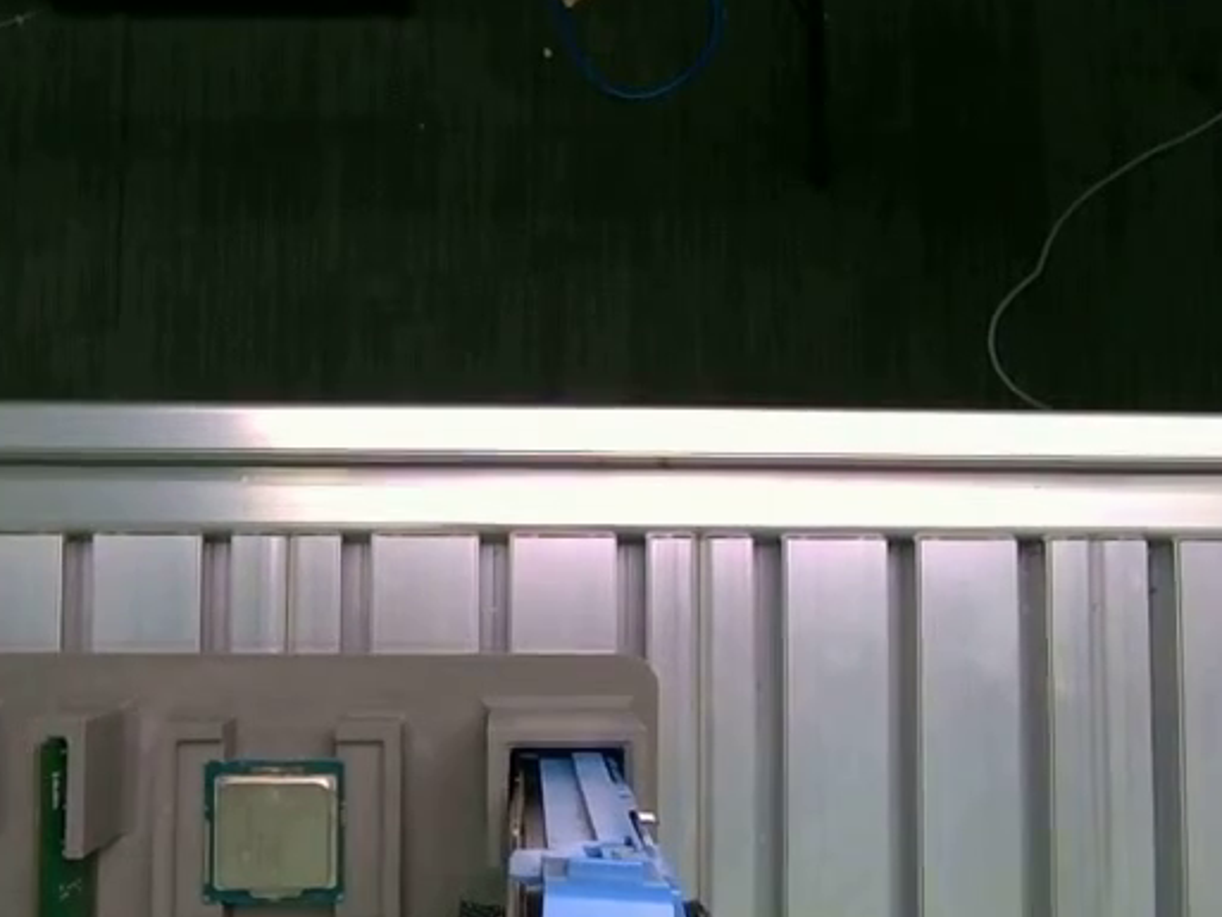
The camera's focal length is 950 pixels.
Input: Based on this photo, what's the distance between the square metal-topped processor chip at column 272, row 832 and the green memory stick at column 65, row 908? Round it. Write numbers in words.
Output: six centimetres
Input: Judging by the image, how wide do you think the square metal-topped processor chip is? Round it. Write numbers in words.
Output: three centimetres
